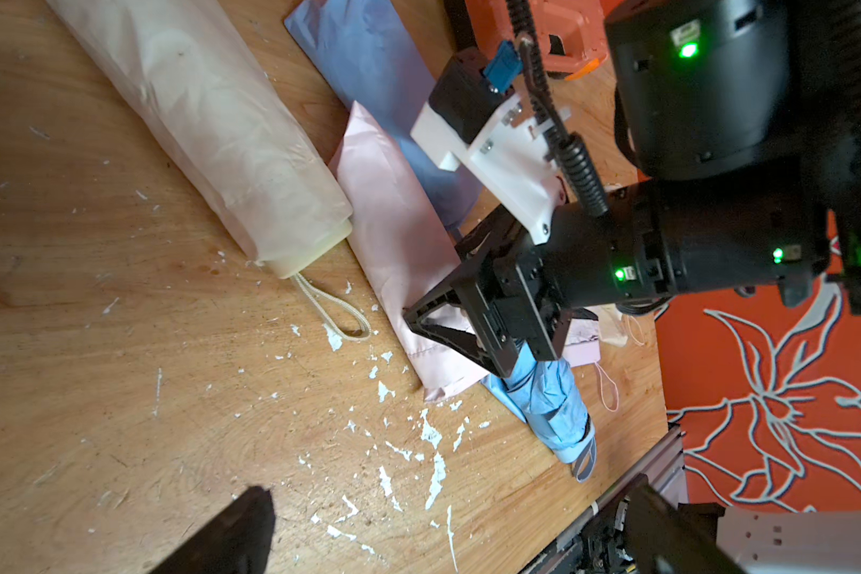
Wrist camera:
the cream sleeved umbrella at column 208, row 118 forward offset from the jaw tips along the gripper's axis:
11.4 centimetres.
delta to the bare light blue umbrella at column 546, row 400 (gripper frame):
Right: 8.7 centimetres, down: 13.1 centimetres and forward: 18.5 centimetres.
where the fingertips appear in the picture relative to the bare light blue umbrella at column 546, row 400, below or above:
Below.
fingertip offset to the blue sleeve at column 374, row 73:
Left: 4.8 centimetres, up: 10.5 centimetres and forward: 20.8 centimetres.
